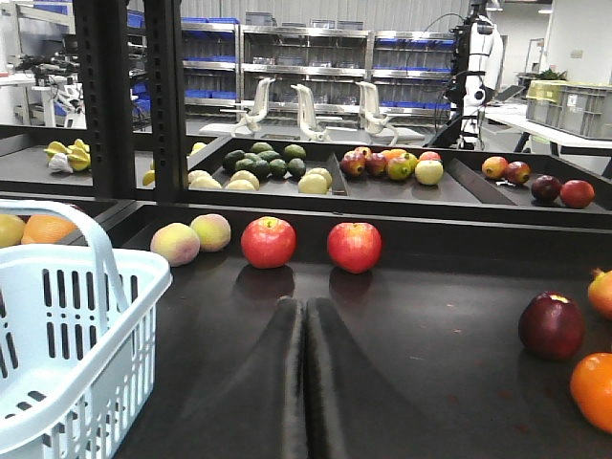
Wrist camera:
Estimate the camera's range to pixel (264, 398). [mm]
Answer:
73
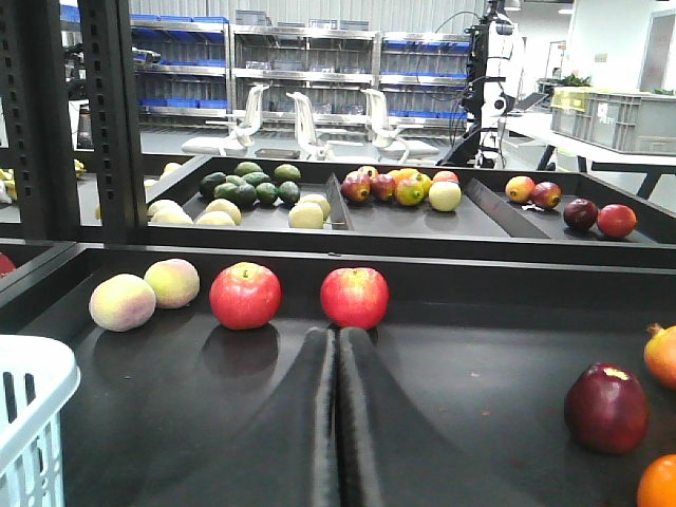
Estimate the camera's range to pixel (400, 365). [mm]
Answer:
670
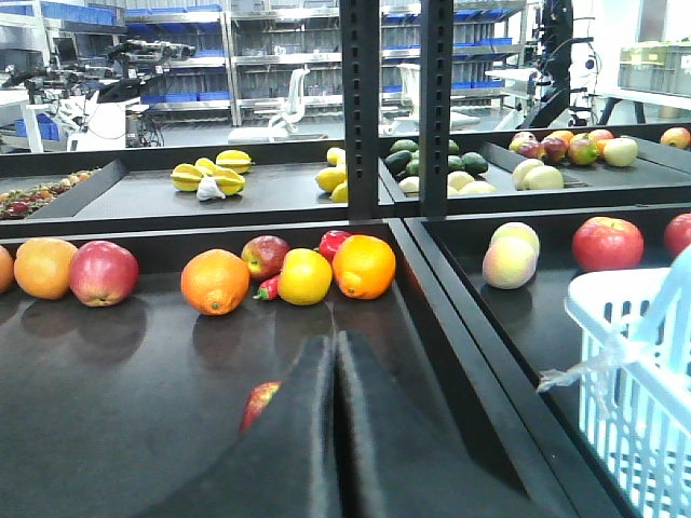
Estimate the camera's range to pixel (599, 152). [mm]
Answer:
1534
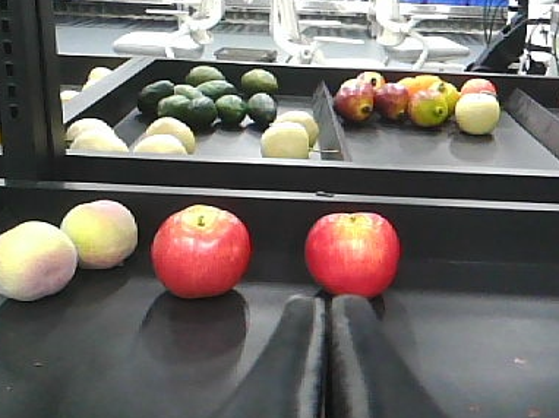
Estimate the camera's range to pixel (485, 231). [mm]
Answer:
833
